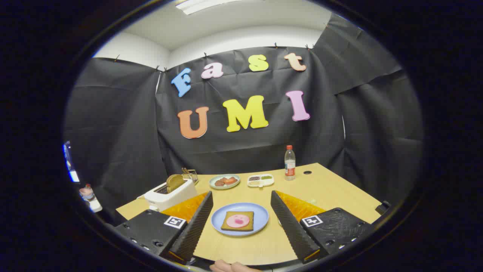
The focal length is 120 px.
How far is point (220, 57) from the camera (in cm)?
103.4
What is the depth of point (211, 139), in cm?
105.5
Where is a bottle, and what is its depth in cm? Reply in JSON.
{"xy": [289, 163], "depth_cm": 65.1}
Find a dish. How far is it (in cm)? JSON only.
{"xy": [225, 181], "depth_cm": 71.7}
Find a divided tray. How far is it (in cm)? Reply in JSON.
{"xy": [260, 181], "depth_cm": 68.0}
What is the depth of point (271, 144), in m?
1.013
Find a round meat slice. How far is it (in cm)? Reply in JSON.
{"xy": [237, 221], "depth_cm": 30.9}
